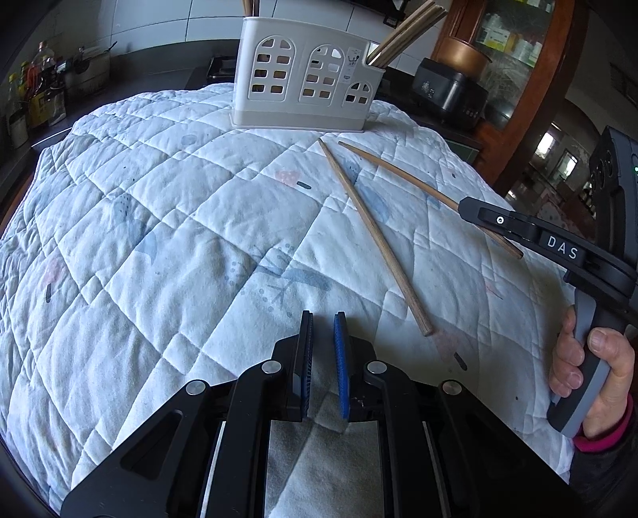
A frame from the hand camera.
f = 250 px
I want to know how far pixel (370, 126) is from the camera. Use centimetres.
36.8
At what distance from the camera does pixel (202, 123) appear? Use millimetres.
252
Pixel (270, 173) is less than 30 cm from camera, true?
Yes.
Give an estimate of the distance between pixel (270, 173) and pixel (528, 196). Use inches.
201.0
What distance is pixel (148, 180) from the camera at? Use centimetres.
16.8
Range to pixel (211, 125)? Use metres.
0.253
